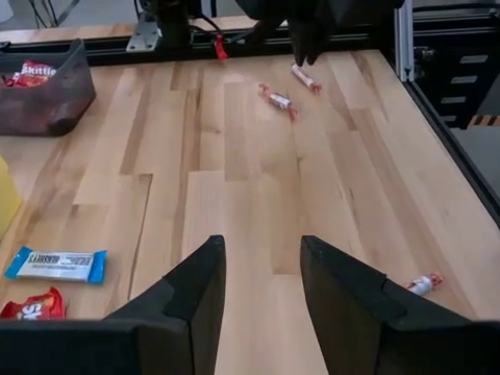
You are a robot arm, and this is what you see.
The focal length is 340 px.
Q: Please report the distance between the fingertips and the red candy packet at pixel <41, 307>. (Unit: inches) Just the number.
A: 10.6
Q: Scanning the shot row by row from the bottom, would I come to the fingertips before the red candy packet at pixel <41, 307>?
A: no
